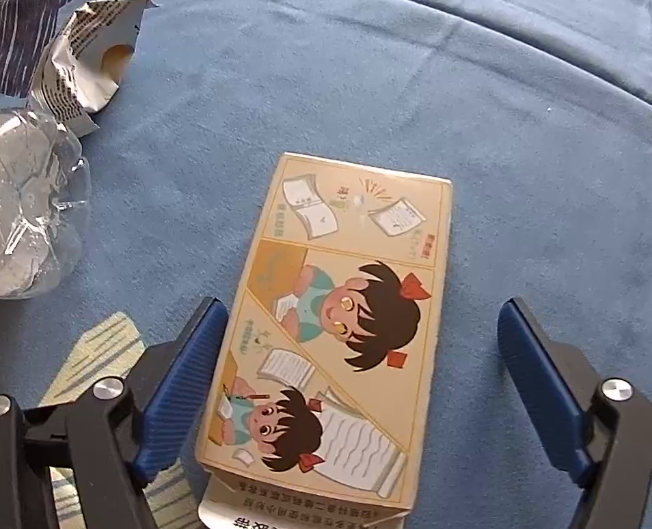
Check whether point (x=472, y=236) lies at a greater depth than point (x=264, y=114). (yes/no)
No
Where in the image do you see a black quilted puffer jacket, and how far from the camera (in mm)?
I can't see the black quilted puffer jacket here.
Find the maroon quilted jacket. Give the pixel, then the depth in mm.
I don't see the maroon quilted jacket anywhere in the frame.
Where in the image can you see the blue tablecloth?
(x=538, y=134)
